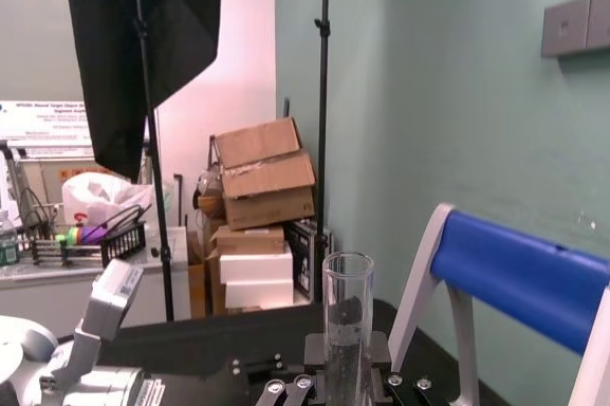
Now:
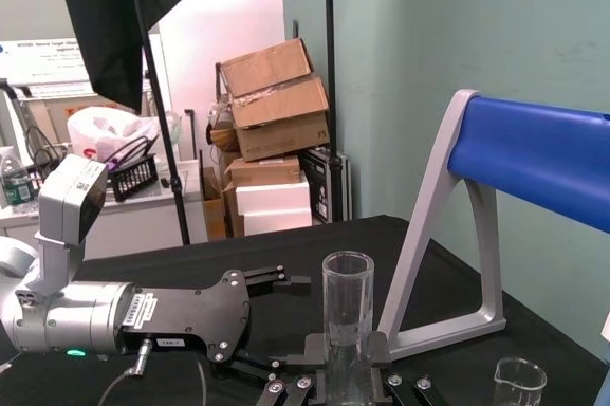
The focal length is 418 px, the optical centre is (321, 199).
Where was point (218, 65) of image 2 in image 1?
[212, 137]
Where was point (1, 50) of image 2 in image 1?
[0, 108]
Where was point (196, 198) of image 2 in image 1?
[182, 267]
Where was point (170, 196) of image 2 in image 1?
[158, 264]
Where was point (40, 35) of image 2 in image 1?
[40, 97]
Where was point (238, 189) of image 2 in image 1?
[222, 258]
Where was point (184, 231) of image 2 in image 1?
[168, 300]
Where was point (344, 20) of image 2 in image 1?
[333, 105]
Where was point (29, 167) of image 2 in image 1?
[18, 228]
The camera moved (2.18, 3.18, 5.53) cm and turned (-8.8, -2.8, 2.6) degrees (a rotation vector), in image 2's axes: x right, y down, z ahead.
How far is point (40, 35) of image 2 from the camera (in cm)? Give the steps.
Same point in image 1: (40, 97)
Lens distortion: small
Corrected for the turn = (40, 97) rotated by (8.8, 2.8, -2.6) degrees = (50, 43)
Parallax in x = 50 - 40 = 10 px
Pixels from centre = 50 - 321 = -271 px
Depth = (focal length * move right - pixels from centre * move ahead) / parallax = (418 * 2.18 - (-271) * 5.53) / 10 = (911.24 - (-1498.63)) / 10 = 2409.87 / 10 = 241.0 cm
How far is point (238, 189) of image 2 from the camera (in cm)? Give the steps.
Same point in image 1: (222, 258)
Lens distortion: small
Corrected for the turn = (222, 258) rotated by (8.8, 2.8, -2.6) degrees = (246, 197)
Parallax in x = 246 - 238 = 8 px, too small to triangulate
Depth by eye: about 172.6 cm
